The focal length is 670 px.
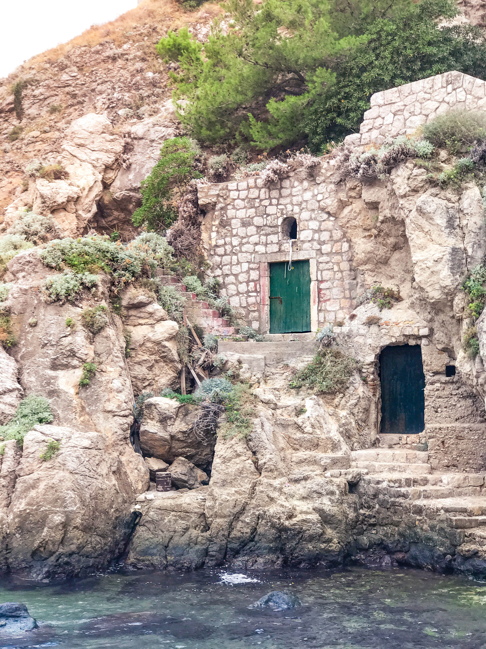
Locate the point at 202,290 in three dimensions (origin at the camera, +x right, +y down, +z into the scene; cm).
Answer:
(-101, -85, 1689)

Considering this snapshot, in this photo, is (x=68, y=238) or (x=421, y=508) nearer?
(x=421, y=508)

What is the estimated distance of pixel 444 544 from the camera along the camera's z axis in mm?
11219

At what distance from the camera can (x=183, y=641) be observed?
8.34 metres

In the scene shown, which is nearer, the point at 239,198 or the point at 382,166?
the point at 382,166

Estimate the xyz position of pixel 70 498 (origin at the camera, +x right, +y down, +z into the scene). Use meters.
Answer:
(-2.93, 2.94, 11.45)

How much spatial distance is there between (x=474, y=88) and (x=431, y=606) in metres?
10.8

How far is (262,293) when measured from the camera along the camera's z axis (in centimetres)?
1706

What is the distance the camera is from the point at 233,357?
14977 mm

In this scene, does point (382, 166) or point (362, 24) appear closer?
point (382, 166)

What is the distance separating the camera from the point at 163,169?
729 inches

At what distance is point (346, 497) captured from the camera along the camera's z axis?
40.0 ft

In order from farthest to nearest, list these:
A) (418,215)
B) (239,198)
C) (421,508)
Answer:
(239,198)
(418,215)
(421,508)

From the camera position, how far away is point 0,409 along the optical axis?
41.0 feet

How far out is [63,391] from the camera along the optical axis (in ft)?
42.3

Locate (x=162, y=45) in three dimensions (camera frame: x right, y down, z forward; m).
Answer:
(-2.62, -9.04, 21.92)

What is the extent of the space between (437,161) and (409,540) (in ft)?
25.1

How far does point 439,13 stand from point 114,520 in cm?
1519

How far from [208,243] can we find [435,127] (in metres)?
6.44

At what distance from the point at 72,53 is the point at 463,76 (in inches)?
677

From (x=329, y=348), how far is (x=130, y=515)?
5629 mm

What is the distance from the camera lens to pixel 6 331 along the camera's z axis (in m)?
13.4

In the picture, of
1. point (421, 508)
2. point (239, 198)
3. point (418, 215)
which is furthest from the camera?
point (239, 198)
